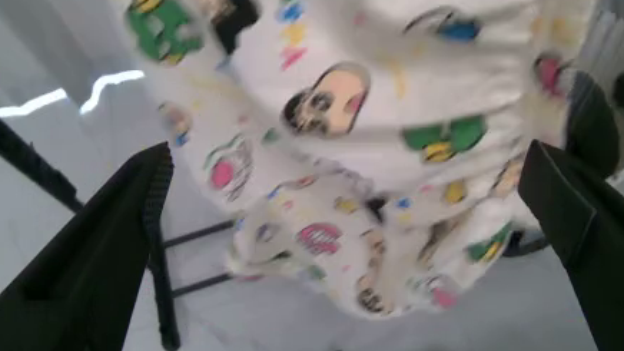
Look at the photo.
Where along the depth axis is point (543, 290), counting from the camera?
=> Roughly 114.4 centimeters.
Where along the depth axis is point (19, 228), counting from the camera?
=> Roughly 130.4 centimeters.
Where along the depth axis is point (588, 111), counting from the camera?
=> Roughly 110.2 centimeters.
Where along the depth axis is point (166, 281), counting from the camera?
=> Roughly 118.8 centimeters.
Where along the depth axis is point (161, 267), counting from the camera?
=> Roughly 119.8 centimeters.
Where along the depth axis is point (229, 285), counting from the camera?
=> Roughly 119.7 centimeters.
